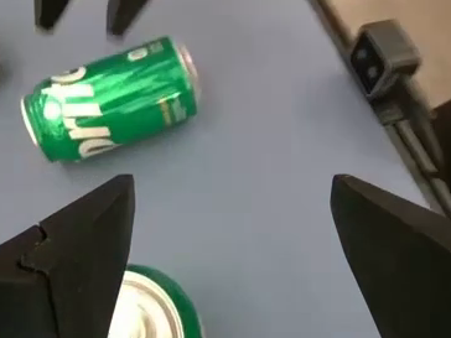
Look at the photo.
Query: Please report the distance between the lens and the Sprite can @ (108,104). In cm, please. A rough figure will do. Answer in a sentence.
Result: The z-distance from the camera to the Sprite can @ (108,104) is 28 centimeters.
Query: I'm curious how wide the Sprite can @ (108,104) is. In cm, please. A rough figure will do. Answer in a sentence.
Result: From the image, the width of the Sprite can @ (108,104) is estimated at 6 centimeters.
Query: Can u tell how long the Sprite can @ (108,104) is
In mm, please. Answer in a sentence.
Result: The estimate for the length of the Sprite can @ (108,104) is 123 millimeters.
